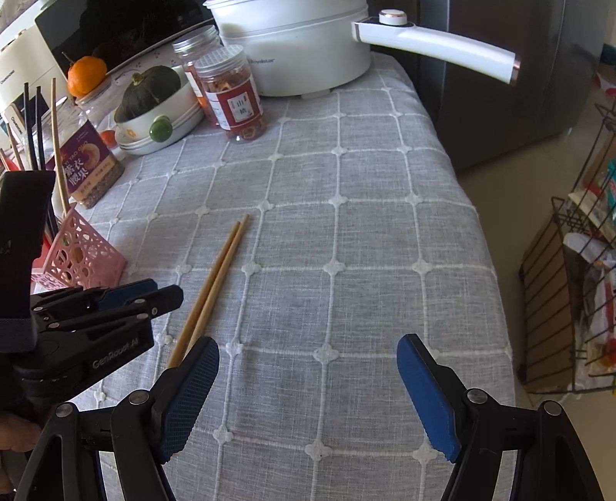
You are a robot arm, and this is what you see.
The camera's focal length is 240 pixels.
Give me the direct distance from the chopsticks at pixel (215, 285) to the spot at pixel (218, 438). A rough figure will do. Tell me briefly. About 129 millimetres.
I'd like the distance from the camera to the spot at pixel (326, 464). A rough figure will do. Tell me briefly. Somewhere near 155 millimetres.
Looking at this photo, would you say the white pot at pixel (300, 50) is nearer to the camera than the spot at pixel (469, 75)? Yes.
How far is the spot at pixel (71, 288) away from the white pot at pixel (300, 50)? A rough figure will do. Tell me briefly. My estimate is 356 millimetres.
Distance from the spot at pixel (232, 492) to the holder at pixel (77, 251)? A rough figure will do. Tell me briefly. Roughly 251 millimetres.
